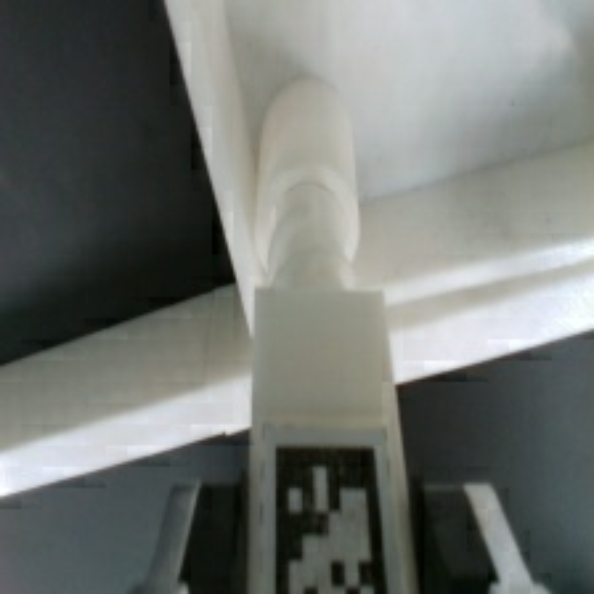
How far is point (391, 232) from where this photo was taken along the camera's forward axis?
15.8cm

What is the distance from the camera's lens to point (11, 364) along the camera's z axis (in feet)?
0.675

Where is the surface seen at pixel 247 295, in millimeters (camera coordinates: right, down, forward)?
(-18, 1, 142)

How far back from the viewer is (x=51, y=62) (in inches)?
5.41

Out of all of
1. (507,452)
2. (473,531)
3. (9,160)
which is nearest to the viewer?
(473,531)

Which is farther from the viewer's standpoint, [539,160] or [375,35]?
[539,160]

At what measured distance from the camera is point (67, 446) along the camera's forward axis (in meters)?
0.184

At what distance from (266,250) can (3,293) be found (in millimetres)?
131

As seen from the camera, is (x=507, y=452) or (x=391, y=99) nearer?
(x=391, y=99)

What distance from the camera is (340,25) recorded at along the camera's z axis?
13.3 centimetres

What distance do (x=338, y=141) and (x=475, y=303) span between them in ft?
0.204

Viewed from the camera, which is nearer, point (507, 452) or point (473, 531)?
point (473, 531)

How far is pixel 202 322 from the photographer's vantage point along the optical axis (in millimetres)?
183

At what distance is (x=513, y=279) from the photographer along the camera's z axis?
14.8cm

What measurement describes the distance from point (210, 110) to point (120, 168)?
0.060 m

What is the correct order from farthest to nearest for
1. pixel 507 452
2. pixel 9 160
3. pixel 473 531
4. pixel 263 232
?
pixel 507 452
pixel 9 160
pixel 263 232
pixel 473 531

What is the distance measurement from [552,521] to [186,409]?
266 millimetres

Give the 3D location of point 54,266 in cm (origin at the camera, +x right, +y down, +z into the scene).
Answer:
(-10.5, -0.6, 17.9)

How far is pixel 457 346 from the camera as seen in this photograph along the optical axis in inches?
6.33

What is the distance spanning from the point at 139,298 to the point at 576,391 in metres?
0.226

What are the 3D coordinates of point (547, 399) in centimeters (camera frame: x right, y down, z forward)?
(13.4, 3.3, 22.9)

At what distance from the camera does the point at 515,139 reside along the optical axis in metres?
0.153

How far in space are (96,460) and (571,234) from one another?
19.5 cm
